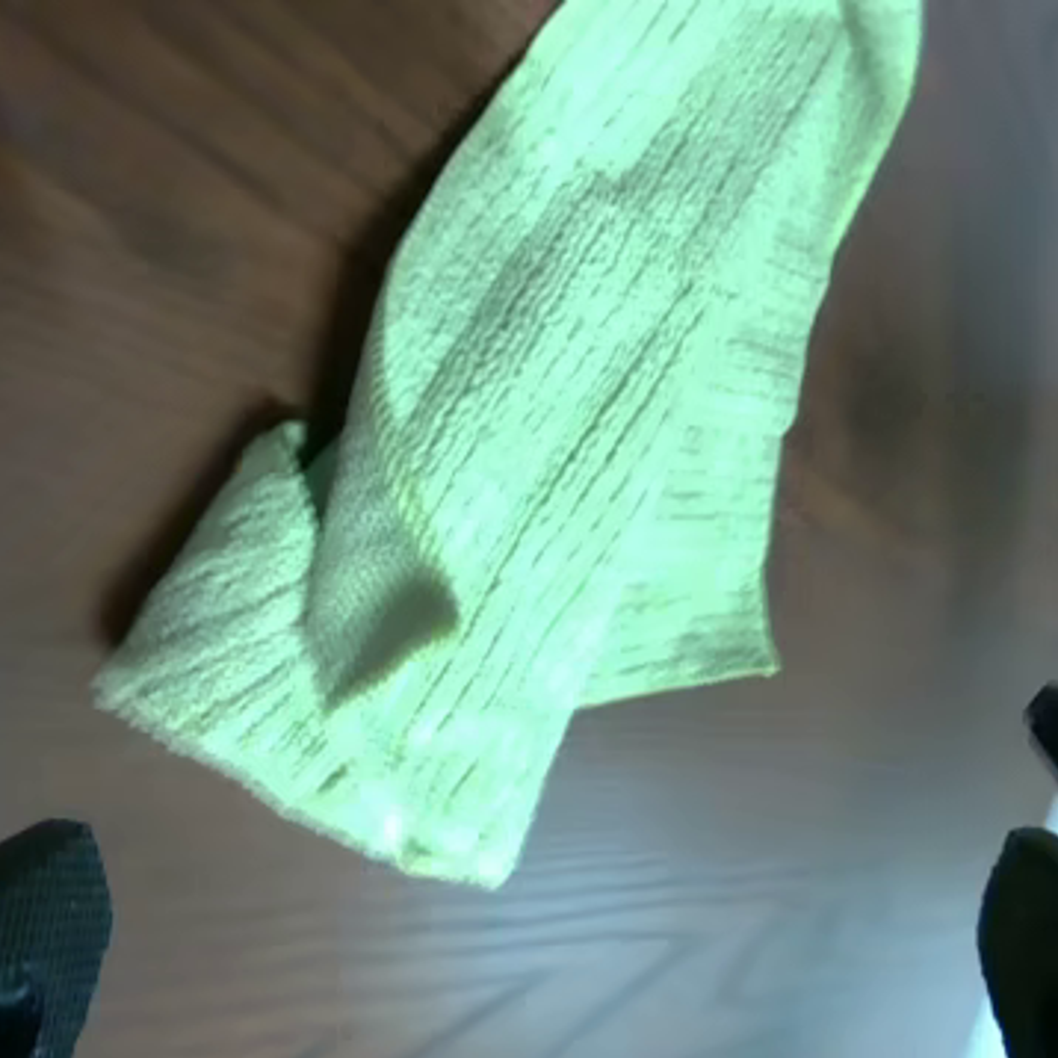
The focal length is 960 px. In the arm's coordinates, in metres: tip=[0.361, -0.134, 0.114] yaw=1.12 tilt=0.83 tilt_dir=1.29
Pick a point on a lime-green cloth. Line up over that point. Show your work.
Lime-green cloth: at (503, 577)
Where the gripper would land: (30, 562)
Gap right in the picture ≈ 0.096 m
Gap up in the picture ≈ -0.022 m
Picture right, in the arm's axes = (cos(yaw), sin(yaw)) = (cos(1.12), sin(1.12)) = (0.436, 0.900)
Picture up, in the arm's axes = (-sin(yaw), cos(yaw)) = (-0.900, 0.436)
Move = gap right × picture right + gap up × picture up = 0.096 × (0.436, 0.900) + (-0.022) × (-0.900, 0.436) = (0.062, 0.077) m
New position = tip + move = (0.361, -0.134) + (0.062, 0.077) = (0.423, -0.057) m
Distance to move = √(0.062² + 0.077²) = 0.099 m
Lined up already (within 0.02 m)? 0.099 ≥ 0.02, so no
